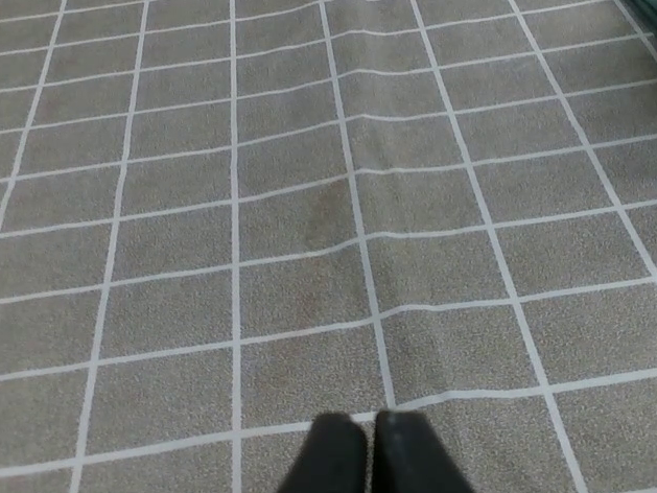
> How far back from the lens is the point at (x=508, y=155), in inches?
About 14.6 inches.
> the depth at the point at (x=508, y=50), in inches?
About 17.0 inches.
> Which has the lower depth value, the point at (x=148, y=79) or the point at (x=420, y=311)?
The point at (x=420, y=311).
